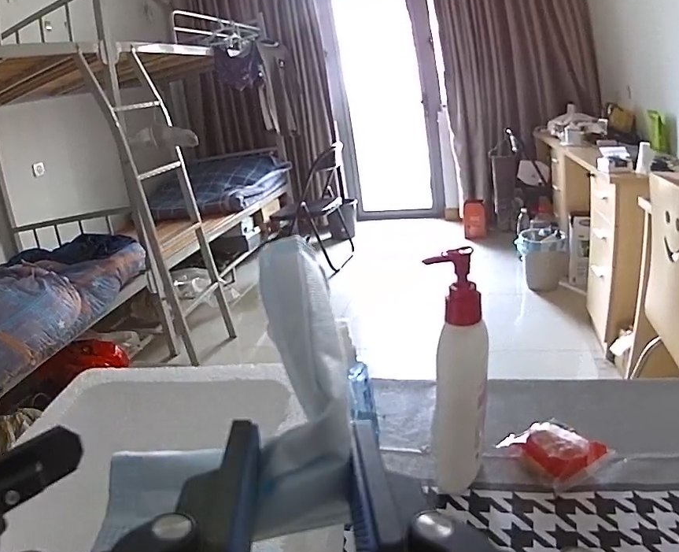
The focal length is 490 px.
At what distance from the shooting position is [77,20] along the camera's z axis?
2.626 metres

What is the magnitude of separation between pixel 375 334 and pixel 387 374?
352mm

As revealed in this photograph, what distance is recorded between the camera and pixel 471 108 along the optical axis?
11.316 feet

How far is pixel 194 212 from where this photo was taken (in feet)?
7.123

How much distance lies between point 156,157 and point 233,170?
1556mm

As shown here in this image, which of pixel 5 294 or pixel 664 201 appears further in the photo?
pixel 5 294

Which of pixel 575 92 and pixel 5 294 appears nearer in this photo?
pixel 5 294

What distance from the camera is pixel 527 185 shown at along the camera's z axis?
295.6cm

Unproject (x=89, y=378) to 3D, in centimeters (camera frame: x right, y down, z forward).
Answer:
(-16.8, 6.7, 28.9)

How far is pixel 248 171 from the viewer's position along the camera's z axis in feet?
11.708

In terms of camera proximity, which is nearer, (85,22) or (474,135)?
(85,22)

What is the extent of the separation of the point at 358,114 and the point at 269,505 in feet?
13.107

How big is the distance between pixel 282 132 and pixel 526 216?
1.998 meters

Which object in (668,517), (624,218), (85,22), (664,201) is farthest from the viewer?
(85,22)

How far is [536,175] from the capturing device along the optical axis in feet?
9.560

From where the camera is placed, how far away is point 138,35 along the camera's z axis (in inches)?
133.26

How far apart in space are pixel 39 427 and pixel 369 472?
24.3 cm

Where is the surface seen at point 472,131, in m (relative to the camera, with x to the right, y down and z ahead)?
(1.028, -1.116, 3.503)

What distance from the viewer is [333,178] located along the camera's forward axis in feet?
11.326

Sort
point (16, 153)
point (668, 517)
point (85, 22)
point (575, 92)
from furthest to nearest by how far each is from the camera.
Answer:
point (575, 92)
point (85, 22)
point (16, 153)
point (668, 517)

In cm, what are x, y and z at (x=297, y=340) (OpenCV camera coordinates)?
(-1.2, 1.8, 13.0)

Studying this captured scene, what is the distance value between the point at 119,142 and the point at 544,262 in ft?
7.074

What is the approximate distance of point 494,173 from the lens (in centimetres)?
315.1
